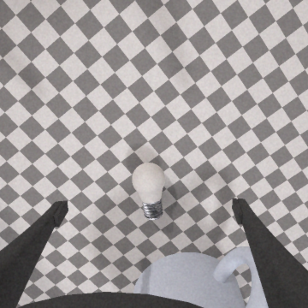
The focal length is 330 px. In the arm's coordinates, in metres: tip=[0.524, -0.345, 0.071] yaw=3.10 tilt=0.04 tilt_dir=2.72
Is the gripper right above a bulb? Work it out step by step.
Bulb: at (150, 188)
Going straight down, the gripper lands at: (151, 165)
Gap right in the picture ≈ -0.002 m
Gap up in the picture ≈ -0.011 m
Picture right, in the arm's axes = (cos(yaw), sin(yaw)) = (cos(3.10), sin(3.10)) = (-0.999, 0.042)
Picture up, in the arm's axes = (-sin(yaw), cos(yaw)) = (-0.042, -0.999)
Move = gap right × picture right + gap up × picture up = -0.002 × (-0.999, 0.042) + (-0.011) × (-0.042, -0.999) = (0.002, 0.011) m
Target = tip + move = (0.524, -0.345) + (0.002, 0.011) = (0.526, -0.334) m
Distance to move = √(0.002² + 0.011²) = 0.011 m
Lined up (within 0.02 m)? 0.011 < 0.02, so yes
